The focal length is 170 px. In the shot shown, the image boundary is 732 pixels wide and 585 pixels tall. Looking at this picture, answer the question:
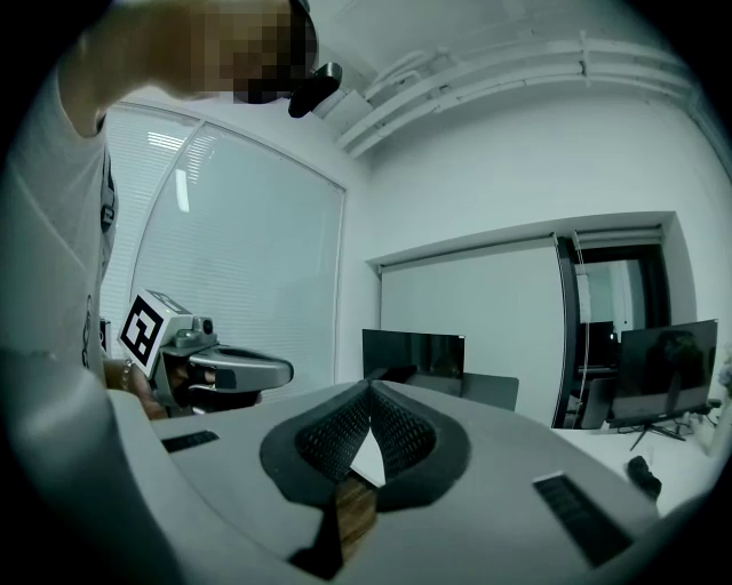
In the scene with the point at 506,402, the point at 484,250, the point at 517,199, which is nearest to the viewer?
the point at 506,402

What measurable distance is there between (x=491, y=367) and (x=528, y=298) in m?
0.477

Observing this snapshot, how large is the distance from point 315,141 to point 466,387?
2182 mm

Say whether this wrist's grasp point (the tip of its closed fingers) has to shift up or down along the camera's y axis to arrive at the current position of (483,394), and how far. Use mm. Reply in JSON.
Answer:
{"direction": "down", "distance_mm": 476}

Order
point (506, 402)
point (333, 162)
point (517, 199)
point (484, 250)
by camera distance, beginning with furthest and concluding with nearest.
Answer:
point (333, 162)
point (484, 250)
point (517, 199)
point (506, 402)

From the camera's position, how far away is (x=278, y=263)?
1033 millimetres

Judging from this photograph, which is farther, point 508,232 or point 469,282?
point 469,282

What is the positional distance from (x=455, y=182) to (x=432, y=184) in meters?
0.186

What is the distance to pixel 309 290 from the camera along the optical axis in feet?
3.869

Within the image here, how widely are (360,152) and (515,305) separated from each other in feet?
6.118

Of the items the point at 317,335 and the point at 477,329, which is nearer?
the point at 477,329

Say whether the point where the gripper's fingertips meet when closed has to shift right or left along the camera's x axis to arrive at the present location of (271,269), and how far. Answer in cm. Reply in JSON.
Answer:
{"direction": "left", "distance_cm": 60.1}

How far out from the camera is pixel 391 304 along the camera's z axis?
1484mm

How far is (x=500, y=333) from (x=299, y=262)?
1.384 meters

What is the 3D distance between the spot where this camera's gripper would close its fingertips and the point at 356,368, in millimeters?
1364

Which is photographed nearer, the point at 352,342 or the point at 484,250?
the point at 484,250

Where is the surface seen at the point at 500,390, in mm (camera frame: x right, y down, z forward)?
(663, 486, 687)

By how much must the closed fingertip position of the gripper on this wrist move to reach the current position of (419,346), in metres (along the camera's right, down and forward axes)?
(0.283, 0.237, 0.805)

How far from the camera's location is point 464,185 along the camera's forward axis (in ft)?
3.312

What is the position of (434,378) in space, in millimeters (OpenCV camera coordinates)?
(350, 457, 850)

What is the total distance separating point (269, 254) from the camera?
3.260 ft

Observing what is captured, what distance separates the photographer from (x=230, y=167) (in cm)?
78.7

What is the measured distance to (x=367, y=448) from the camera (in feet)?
1.916

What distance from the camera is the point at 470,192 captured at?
98.2cm

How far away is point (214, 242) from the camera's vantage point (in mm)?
760

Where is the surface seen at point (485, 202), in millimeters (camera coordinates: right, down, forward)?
(741, -580, 910)

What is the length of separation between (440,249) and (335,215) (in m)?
0.892
